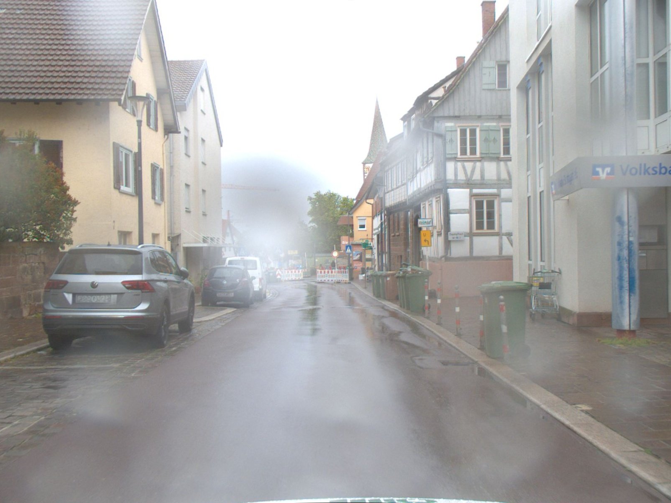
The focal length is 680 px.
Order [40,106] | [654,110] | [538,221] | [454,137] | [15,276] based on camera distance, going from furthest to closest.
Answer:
[454,137] > [40,106] > [538,221] > [15,276] > [654,110]

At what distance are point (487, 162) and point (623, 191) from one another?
15.3 m

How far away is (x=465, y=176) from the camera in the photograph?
26.0 m

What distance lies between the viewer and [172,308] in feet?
37.2

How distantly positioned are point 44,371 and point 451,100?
64.3 ft

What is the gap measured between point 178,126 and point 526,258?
57.5 feet

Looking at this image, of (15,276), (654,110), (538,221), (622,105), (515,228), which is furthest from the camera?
(515,228)

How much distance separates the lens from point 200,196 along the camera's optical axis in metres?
37.7

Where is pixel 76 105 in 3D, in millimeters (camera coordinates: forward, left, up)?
(22746, 8634, 4666)

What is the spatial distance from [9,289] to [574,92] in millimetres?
12804

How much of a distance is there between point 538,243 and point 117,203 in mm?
13979

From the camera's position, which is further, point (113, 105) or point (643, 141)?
point (113, 105)

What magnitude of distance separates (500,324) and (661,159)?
12.4ft

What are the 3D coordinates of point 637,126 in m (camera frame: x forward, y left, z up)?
(11.96, -5.38, 2.12)

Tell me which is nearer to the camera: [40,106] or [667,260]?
[667,260]

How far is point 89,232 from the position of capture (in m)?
22.8

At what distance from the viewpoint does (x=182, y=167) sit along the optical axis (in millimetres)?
34074

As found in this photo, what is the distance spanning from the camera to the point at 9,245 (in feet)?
49.6

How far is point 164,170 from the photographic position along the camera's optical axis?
30.0 metres

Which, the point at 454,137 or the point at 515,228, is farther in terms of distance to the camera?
the point at 454,137

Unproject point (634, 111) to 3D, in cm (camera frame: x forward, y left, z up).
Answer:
(1088, -485, 216)

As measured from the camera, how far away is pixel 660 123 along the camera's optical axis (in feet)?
38.6

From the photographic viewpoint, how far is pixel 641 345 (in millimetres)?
10600
